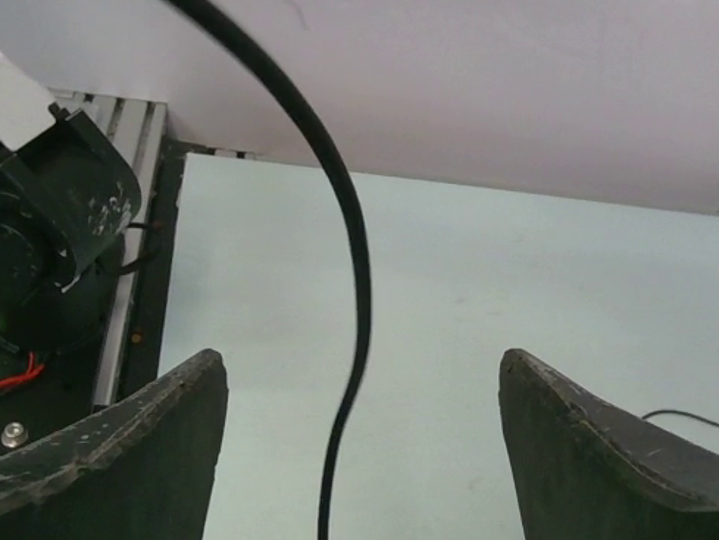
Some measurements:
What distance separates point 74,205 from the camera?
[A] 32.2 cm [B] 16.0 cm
[A] 32.2 cm
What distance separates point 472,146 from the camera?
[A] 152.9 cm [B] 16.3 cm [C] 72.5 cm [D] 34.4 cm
[C] 72.5 cm
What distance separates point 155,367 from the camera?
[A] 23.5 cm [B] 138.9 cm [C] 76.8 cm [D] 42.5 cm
[D] 42.5 cm
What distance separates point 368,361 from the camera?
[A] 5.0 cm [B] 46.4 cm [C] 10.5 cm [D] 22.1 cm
[B] 46.4 cm
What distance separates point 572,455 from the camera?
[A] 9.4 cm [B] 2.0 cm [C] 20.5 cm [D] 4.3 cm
[A] 9.4 cm
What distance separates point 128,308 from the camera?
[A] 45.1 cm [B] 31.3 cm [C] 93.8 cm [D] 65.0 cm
[A] 45.1 cm
